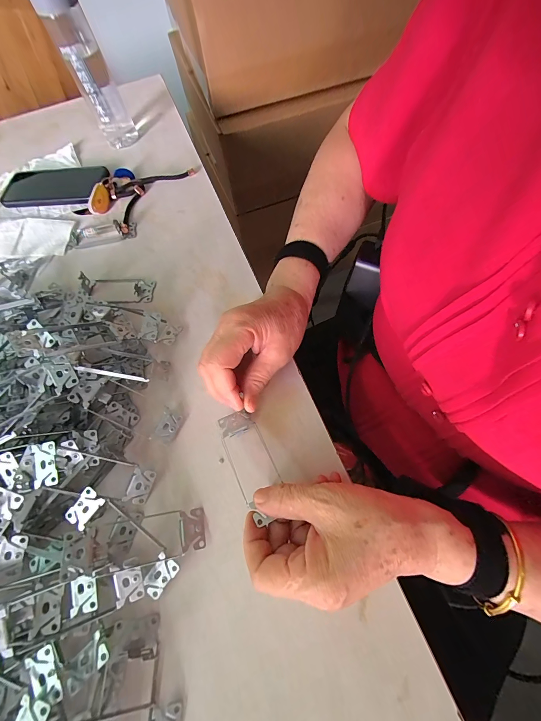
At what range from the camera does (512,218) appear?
0.167m

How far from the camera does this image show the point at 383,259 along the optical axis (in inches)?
10.44

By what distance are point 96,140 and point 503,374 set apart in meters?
0.702

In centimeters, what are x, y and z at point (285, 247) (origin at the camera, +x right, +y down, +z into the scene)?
(1.7, -12.7, 33.4)

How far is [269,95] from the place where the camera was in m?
0.635

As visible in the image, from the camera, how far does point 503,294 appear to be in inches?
7.27

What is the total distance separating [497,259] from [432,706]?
1.015ft

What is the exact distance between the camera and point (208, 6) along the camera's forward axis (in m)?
0.504

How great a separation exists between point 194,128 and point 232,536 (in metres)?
1.115

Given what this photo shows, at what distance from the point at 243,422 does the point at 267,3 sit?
0.761 metres

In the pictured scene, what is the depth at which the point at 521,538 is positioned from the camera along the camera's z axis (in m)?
0.213

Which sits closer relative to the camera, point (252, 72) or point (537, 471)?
point (537, 471)

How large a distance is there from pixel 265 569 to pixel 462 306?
22.5 centimetres

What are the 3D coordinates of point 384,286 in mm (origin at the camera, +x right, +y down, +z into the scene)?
(105, -68, 275)

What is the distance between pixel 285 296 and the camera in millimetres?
297

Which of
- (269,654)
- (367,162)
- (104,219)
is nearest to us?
(269,654)

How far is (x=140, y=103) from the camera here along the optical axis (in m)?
0.551

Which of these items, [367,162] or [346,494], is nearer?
[346,494]

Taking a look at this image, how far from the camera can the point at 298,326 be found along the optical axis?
0.955 feet

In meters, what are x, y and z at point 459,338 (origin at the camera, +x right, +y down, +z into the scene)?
(0.131, -0.015, 0.206)

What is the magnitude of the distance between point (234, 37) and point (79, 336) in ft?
2.119

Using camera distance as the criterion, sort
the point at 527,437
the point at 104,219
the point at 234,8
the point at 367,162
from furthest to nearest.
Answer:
the point at 234,8
the point at 104,219
the point at 367,162
the point at 527,437
